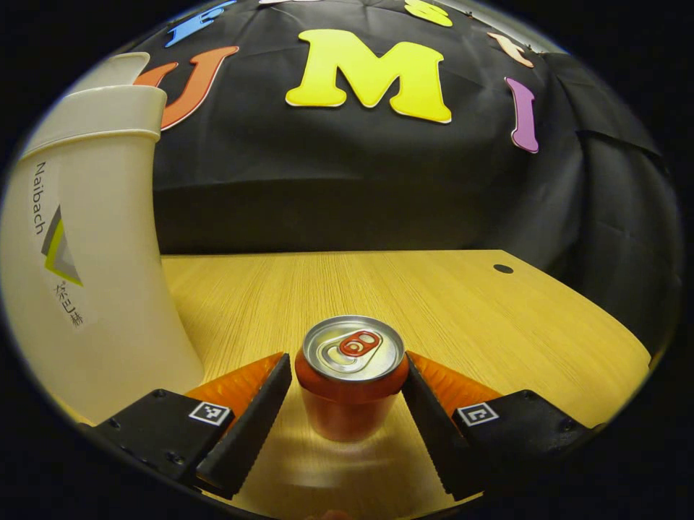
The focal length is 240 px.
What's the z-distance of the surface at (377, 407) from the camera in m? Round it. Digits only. 0.10
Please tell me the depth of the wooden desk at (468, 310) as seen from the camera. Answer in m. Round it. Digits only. 0.30
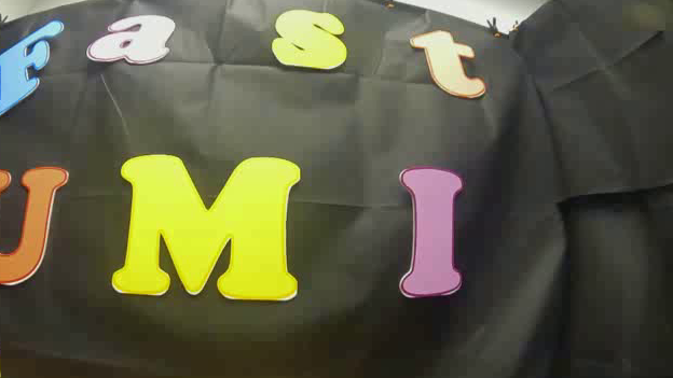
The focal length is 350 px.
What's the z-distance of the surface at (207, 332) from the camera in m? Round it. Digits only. 0.60
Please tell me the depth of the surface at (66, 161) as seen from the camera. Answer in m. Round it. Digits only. 0.63
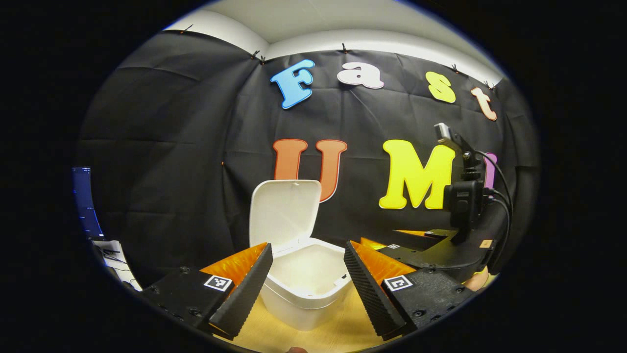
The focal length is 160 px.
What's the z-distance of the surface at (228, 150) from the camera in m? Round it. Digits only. 0.63
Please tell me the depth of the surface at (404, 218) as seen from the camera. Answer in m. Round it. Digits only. 0.51
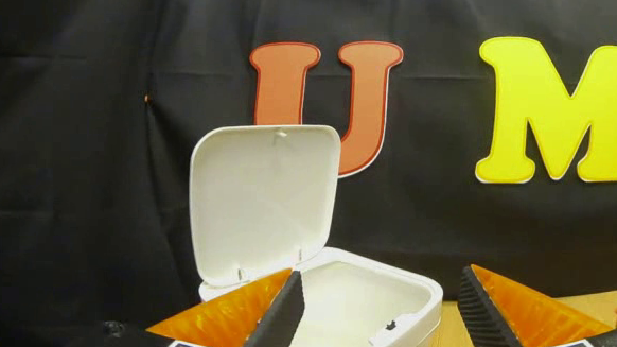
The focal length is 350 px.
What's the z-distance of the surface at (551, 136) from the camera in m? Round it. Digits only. 0.47
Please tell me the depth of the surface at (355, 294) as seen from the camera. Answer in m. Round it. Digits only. 0.39
